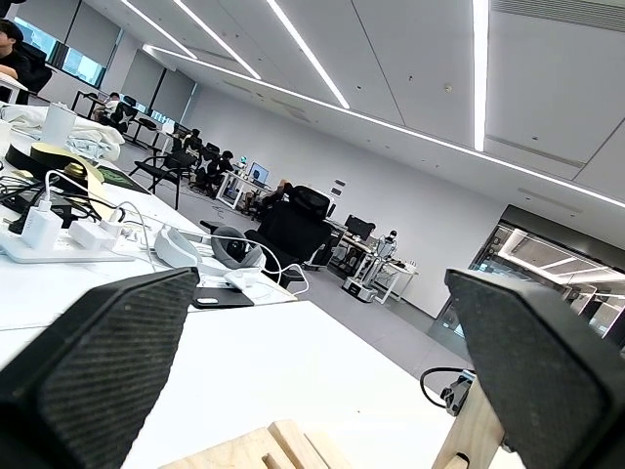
> From the camera's point of view, how much farther is the point at (67, 139) than the point at (65, 288)? Roughly is fine. Use a full sentence.
Along the optical axis, the point at (67, 139) is offset behind the point at (65, 288) by 0.66 metres.
> Work out how far the point at (24, 286) is from the camera's viewpoint. Roughly is fine. Use a full sentence.
The estimated depth of the point at (24, 286) from the camera is 0.41 metres.
> nearer the camera? the point at (27, 285) or the point at (122, 435)
Use a full sentence.
Between the point at (27, 285) and the point at (122, 435), the one closer to the camera is the point at (122, 435).
> distance from camera to the point at (280, 342)? Roughly is fine. Answer in a sentence.
The distance between the camera and the point at (280, 342) comes out to 0.61 metres.
> How far from the point at (122, 435) is the point at (27, 285)? Roughly is fine. Reply in plain English.
Straight-line distance, the point at (27, 285) to the point at (122, 435): 0.52 metres.
> How far apart are the point at (24, 286) and the point at (233, 437) in real space, point to point? Roughly is fine. Use a full sentence.
As the crow flies, the point at (24, 286) to the point at (233, 437) is 0.36 metres.
> dist the point at (280, 342) to the point at (65, 288)? Roughly is fine. Use a full sentence.
The real-world distance between the point at (280, 342) and the point at (65, 288) is approximately 0.37 metres.
